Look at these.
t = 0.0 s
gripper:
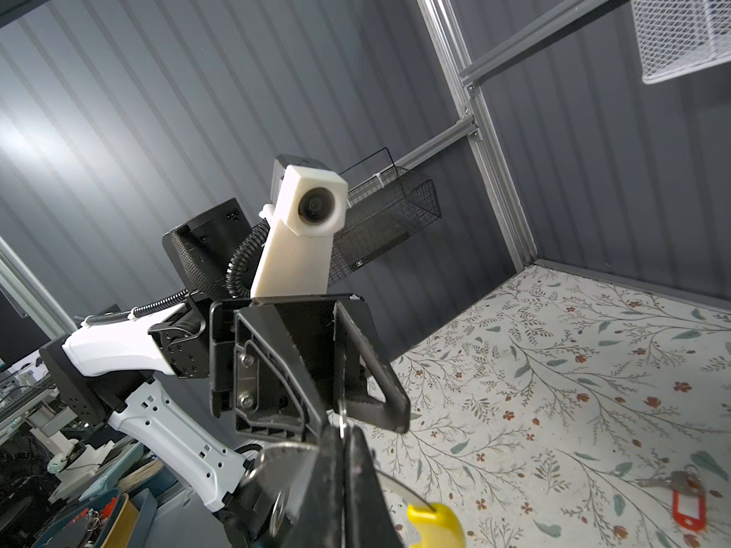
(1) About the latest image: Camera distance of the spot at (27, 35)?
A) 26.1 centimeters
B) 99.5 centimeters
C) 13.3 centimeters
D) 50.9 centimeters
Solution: D)
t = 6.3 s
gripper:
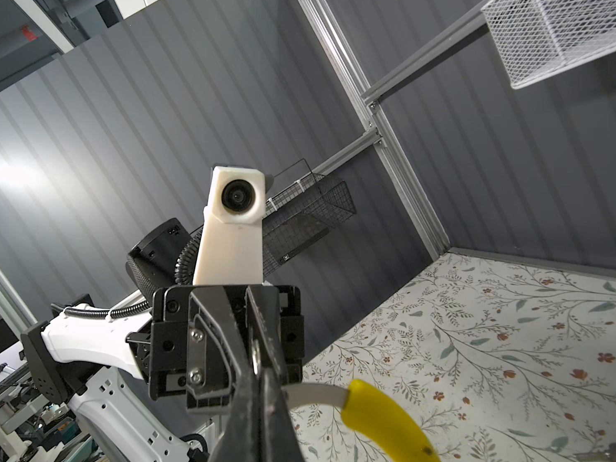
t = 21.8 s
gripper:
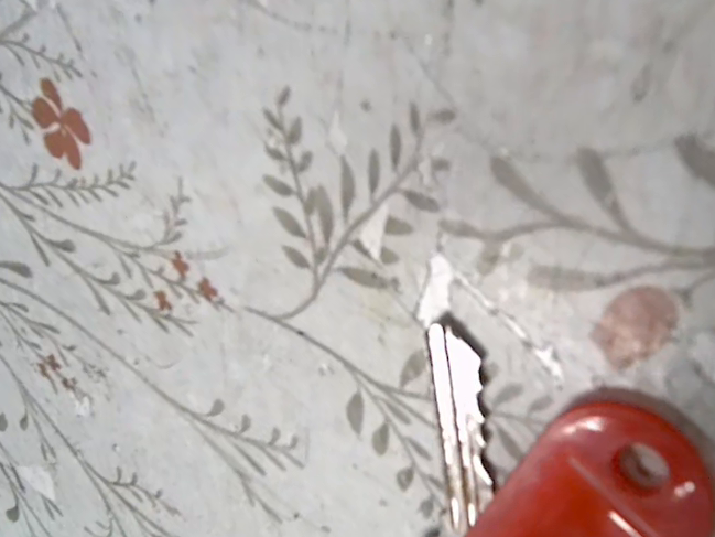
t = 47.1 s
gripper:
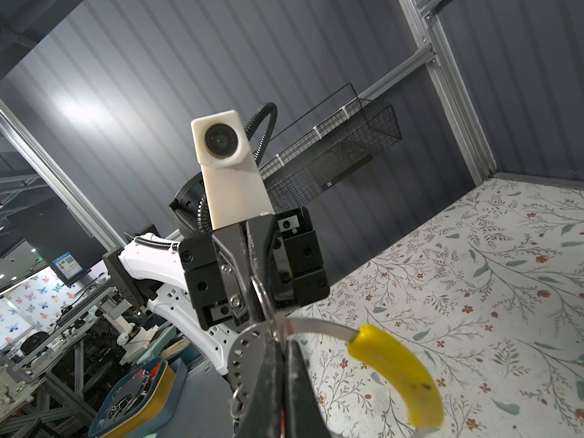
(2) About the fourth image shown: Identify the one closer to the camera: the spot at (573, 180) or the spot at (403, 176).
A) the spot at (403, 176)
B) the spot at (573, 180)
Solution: B)
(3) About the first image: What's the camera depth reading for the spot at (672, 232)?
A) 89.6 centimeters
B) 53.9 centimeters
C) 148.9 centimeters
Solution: B)
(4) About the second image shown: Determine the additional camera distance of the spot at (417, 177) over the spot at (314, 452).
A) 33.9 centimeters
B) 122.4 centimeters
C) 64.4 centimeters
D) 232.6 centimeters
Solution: A)
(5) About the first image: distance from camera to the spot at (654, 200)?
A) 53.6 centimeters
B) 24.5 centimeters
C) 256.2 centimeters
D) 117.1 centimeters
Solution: A)
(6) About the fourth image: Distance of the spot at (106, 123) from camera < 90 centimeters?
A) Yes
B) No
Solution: A)
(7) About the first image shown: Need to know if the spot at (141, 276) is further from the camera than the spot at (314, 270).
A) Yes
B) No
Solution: A)
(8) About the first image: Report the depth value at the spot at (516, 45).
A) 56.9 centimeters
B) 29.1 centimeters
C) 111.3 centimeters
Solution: A)
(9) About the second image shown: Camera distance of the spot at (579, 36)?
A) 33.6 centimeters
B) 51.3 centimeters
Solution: A)
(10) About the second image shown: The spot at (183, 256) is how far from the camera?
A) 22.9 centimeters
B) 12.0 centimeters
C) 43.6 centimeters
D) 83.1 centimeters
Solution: A)
